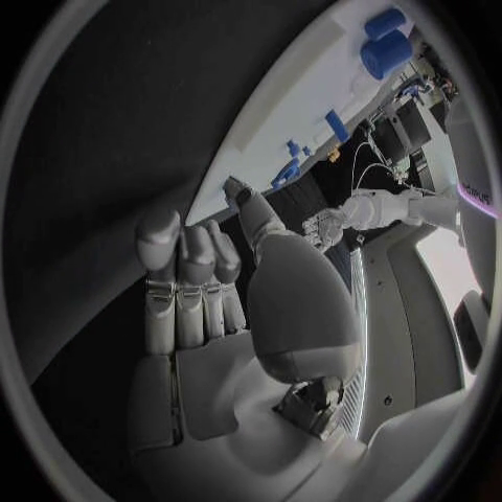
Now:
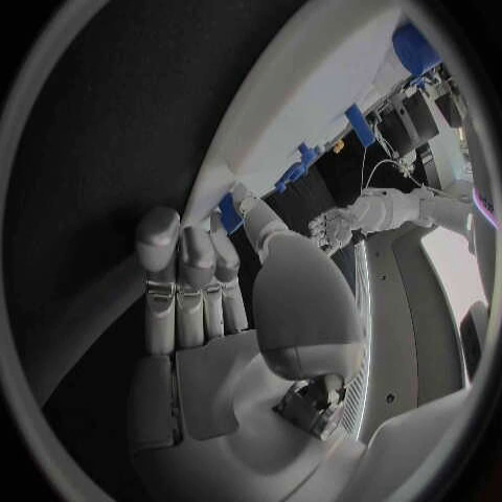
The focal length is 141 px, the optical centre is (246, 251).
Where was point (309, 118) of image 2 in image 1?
[292, 121]
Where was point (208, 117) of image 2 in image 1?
[229, 117]
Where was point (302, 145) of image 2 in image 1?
[290, 142]
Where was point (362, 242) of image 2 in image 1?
[358, 249]
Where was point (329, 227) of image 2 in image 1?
[322, 226]
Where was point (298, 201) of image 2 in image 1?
[294, 206]
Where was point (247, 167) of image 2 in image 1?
[251, 151]
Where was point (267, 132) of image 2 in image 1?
[264, 127]
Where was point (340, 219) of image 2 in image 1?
[332, 218]
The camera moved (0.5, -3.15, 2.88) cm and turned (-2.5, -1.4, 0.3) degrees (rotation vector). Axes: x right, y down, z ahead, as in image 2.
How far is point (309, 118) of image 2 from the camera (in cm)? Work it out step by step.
In image 1: (292, 121)
Lens distortion: too large to triangulate
Depth by eye: about 6.1 cm
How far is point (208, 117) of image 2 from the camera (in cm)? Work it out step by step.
In image 1: (229, 117)
Lens distortion: too large to triangulate
Depth by eye: about 4.3 cm
